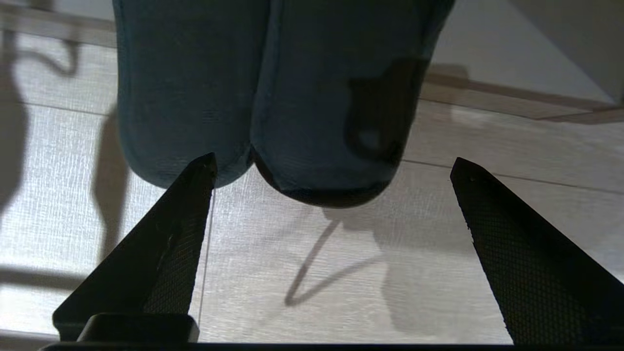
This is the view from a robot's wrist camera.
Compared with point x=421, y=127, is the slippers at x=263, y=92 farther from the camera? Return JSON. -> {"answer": false}
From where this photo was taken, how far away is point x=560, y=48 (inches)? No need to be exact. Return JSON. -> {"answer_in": 7}
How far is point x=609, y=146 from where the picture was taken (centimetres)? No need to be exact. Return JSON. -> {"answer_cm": 25}
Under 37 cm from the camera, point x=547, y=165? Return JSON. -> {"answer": true}
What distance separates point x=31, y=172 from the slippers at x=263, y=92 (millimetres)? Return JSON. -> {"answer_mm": 227}
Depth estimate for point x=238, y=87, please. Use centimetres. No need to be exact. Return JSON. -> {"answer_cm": 15}
